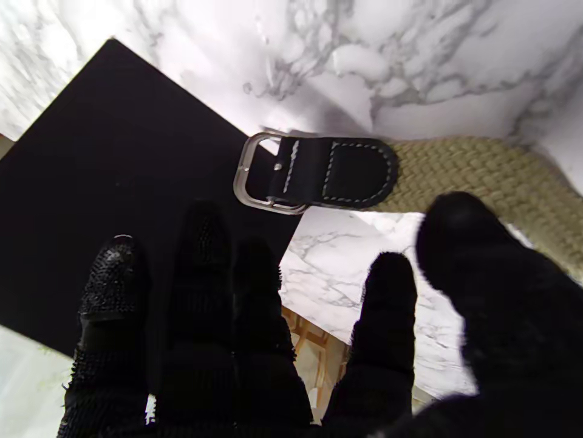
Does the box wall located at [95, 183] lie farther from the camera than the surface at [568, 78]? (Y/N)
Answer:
Y
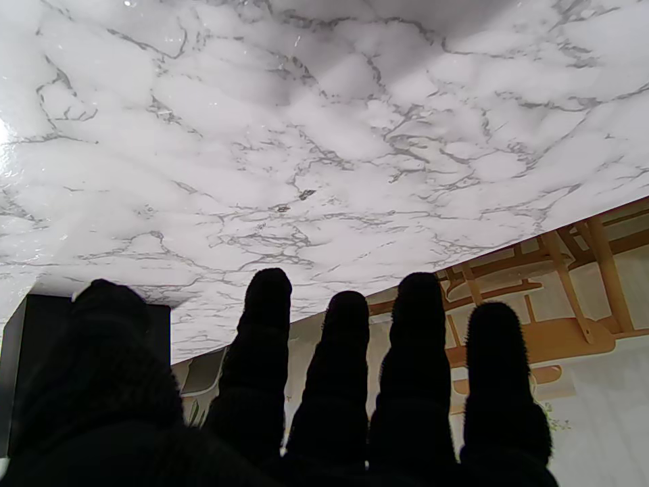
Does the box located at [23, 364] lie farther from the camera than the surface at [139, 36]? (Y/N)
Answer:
Y
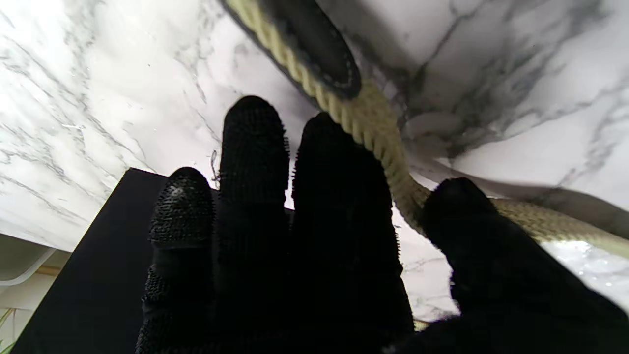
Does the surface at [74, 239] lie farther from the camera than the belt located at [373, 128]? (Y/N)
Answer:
Y
